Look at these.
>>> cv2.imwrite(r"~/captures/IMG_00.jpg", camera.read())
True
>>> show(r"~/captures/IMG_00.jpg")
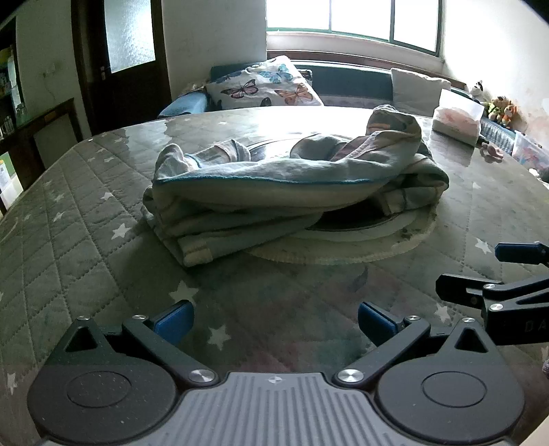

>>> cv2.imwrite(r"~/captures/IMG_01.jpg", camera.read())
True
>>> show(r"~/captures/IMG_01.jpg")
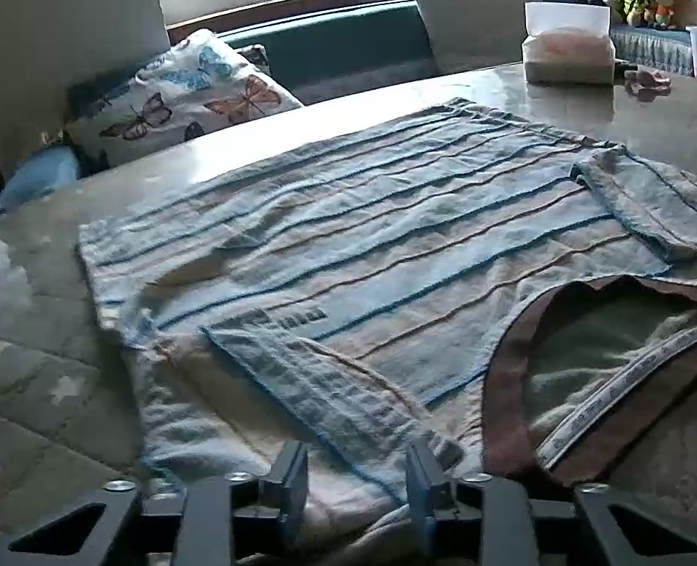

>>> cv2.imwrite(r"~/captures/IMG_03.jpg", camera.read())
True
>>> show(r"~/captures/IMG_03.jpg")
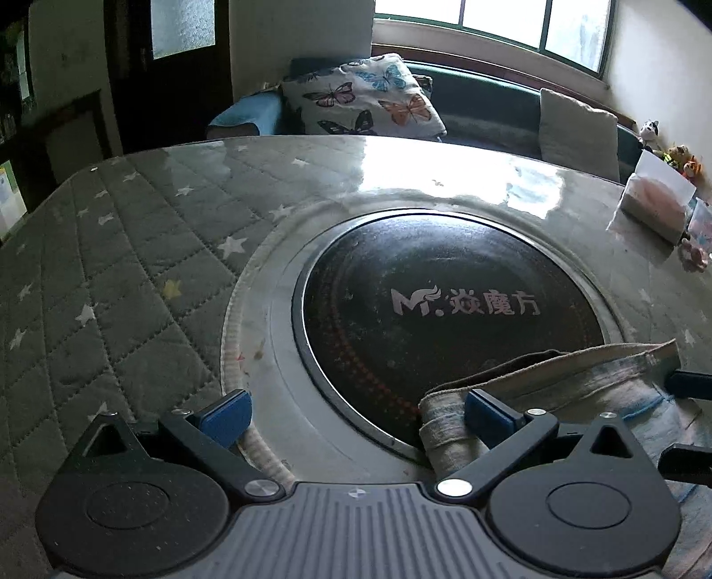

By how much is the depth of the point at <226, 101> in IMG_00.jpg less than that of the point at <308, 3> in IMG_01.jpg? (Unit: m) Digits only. 0.85
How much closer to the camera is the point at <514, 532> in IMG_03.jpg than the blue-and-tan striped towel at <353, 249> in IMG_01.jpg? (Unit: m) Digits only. 0.30
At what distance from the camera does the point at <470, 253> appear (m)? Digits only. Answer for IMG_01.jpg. 0.31
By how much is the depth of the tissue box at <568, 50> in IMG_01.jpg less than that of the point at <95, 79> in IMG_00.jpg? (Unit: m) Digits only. 0.89
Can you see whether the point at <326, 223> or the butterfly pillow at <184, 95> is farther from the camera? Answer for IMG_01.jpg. butterfly pillow at <184, 95>
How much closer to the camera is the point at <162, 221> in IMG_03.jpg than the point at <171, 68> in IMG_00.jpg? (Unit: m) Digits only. 1.25
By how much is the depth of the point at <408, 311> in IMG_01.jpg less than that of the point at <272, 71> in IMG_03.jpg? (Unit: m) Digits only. 1.14
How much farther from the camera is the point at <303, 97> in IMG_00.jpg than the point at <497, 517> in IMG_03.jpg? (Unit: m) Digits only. 1.35
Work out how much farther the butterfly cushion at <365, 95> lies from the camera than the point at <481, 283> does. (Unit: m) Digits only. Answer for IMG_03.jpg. 0.95
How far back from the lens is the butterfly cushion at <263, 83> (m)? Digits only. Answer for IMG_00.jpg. 1.36
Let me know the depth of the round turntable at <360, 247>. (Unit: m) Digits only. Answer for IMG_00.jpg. 0.21
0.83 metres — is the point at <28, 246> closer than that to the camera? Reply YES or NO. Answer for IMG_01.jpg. YES
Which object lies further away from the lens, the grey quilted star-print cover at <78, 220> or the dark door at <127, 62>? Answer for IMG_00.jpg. dark door
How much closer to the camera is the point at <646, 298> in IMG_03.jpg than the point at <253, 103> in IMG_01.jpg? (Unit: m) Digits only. 1.36
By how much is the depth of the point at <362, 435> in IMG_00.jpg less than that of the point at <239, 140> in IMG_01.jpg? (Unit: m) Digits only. 0.56
